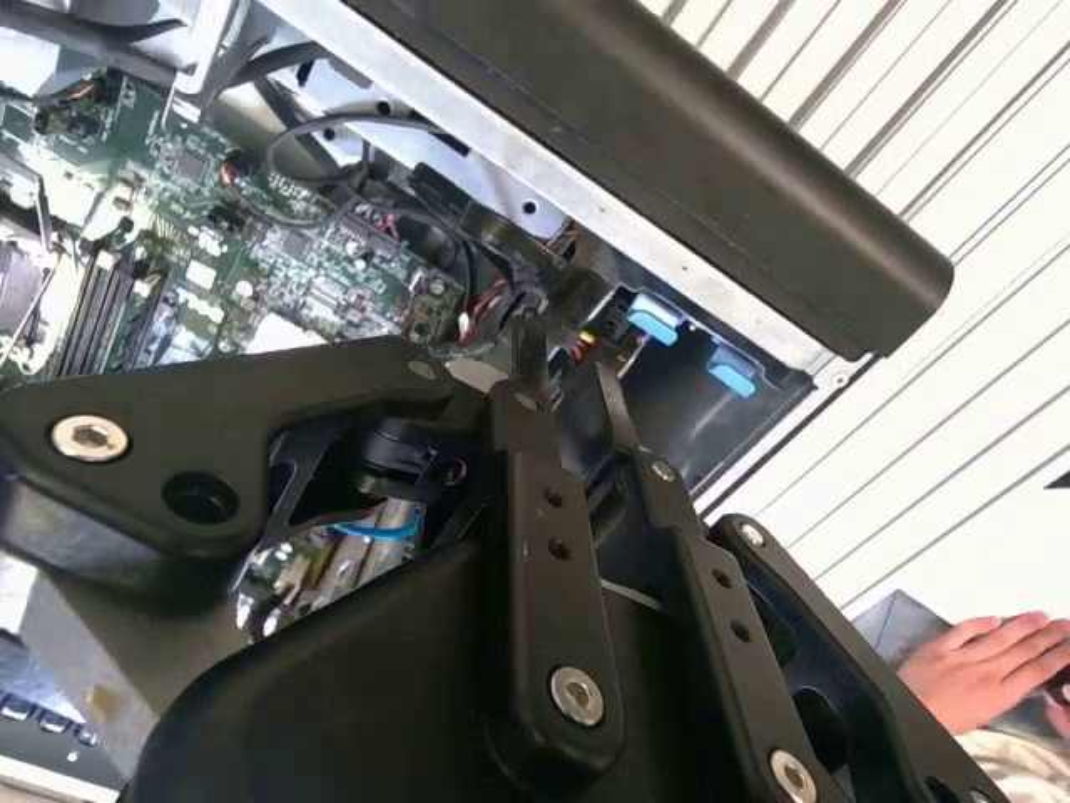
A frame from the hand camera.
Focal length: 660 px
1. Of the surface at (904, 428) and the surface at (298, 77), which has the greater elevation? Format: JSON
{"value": "surface at (298, 77)"}
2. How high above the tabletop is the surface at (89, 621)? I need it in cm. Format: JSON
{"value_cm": 31.1}
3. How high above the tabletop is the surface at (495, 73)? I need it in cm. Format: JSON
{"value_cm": 17.7}
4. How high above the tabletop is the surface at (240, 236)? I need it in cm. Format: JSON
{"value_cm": 3.3}
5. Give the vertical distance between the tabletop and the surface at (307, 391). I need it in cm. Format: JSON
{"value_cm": 27.4}
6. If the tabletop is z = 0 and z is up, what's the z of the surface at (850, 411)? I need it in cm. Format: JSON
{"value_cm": 0.0}
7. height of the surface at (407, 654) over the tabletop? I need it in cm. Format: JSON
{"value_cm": 30.7}
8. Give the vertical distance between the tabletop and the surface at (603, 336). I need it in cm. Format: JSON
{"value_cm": 16.0}
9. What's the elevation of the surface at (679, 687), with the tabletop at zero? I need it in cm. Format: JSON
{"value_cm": 29.8}
